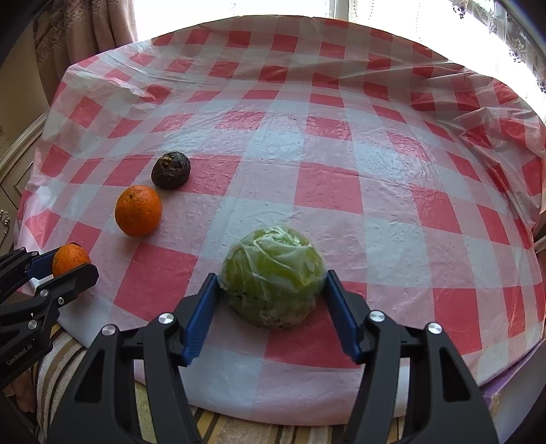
1. Is the width of the green fruit at pixel <272, 276> above 39 millimetres?
Yes.
2. The dark shrivelled fruit at pixel <171, 168> is how far from the camera? Tell me briefly.
Estimated at 166 millimetres.
3. Find which of the green fruit at pixel <272, 276> and the red-and-white cloth lies farther from the camera. Answer in a sentence.
The red-and-white cloth is further.
